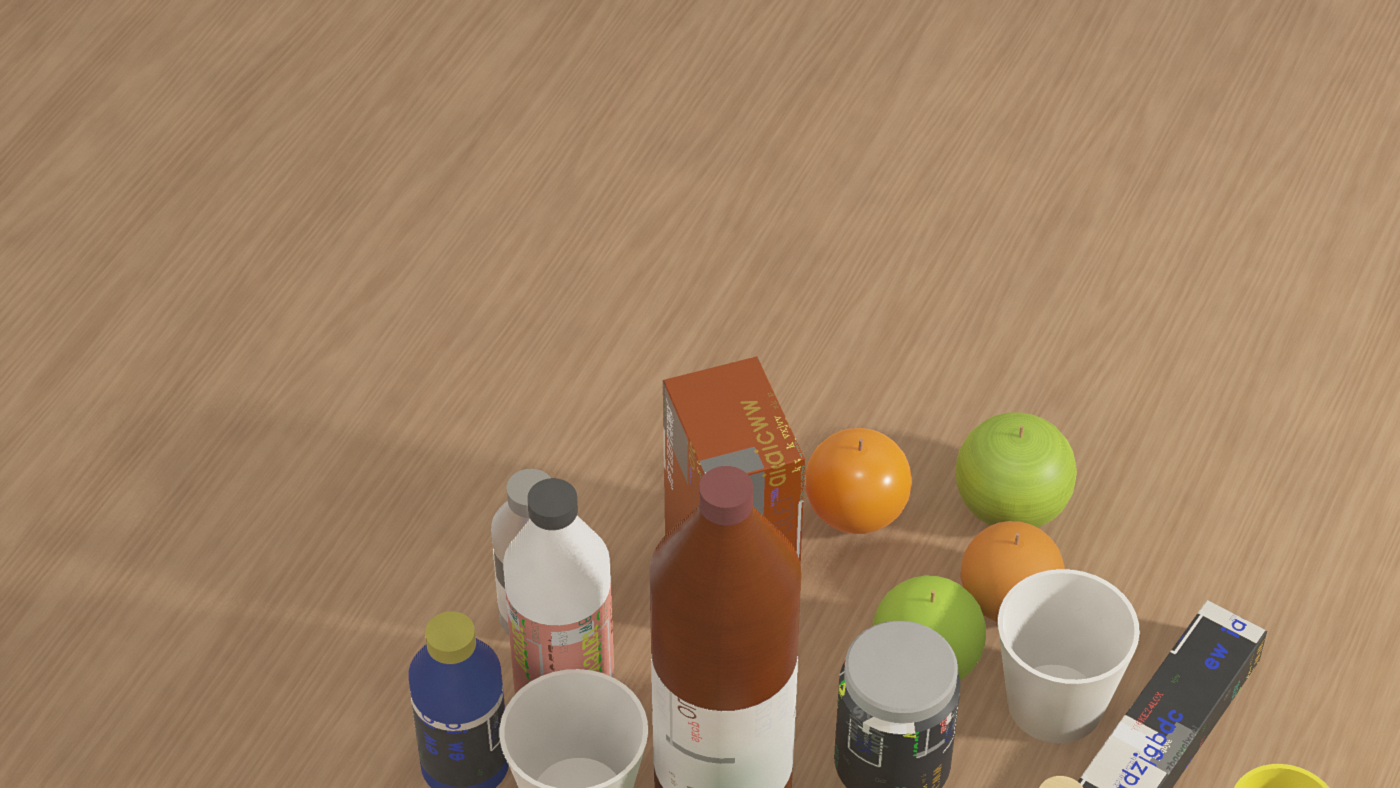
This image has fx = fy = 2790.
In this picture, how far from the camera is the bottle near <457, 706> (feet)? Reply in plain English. Roughly 5.6 feet from the viewpoint.
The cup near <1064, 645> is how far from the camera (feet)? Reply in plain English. It's roughly 6.0 feet from the lens.
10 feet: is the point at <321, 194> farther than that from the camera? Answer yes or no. No.
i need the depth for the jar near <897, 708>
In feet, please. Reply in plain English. Depth: 5.6 feet.
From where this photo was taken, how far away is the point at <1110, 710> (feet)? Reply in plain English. Depth: 6.0 feet.
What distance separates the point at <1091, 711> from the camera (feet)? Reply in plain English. Its depth is about 5.8 feet.
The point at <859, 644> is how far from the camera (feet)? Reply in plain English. 5.7 feet.
